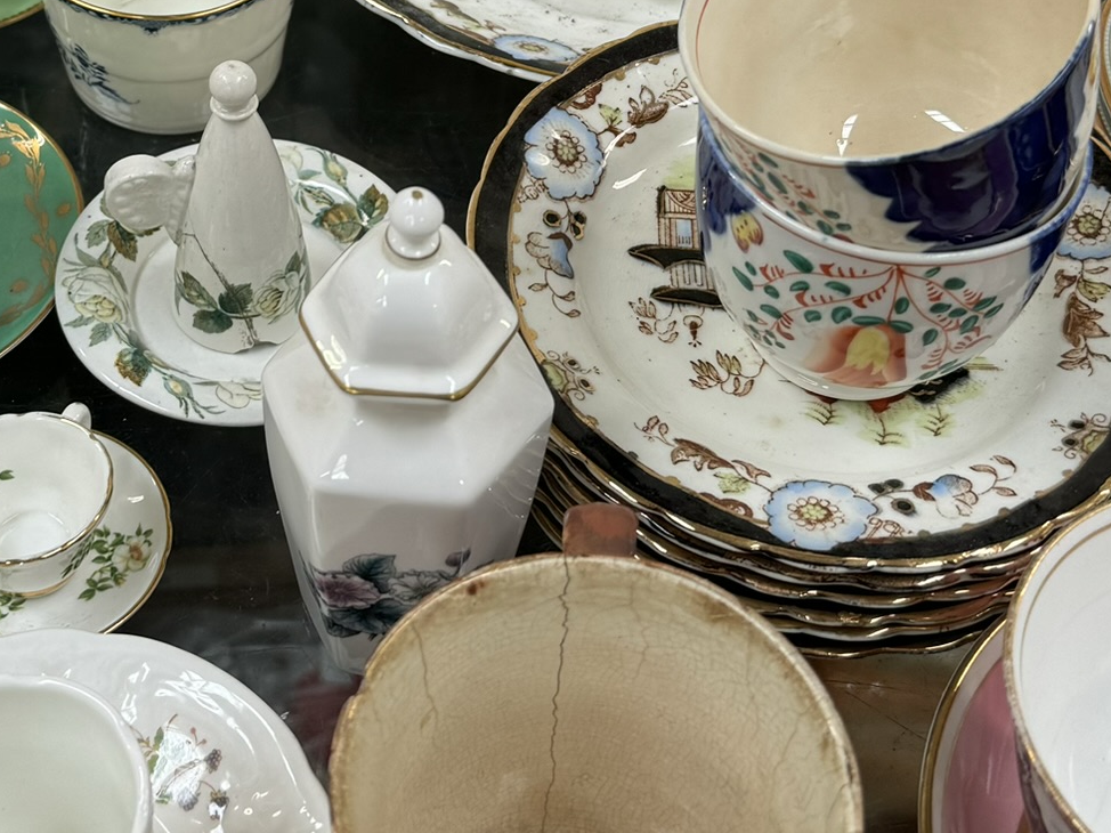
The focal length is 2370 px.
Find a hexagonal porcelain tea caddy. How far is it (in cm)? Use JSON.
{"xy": [400, 427], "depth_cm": 49.9}
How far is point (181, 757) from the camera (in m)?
0.523
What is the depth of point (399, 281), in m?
0.484
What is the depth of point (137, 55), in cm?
63.5
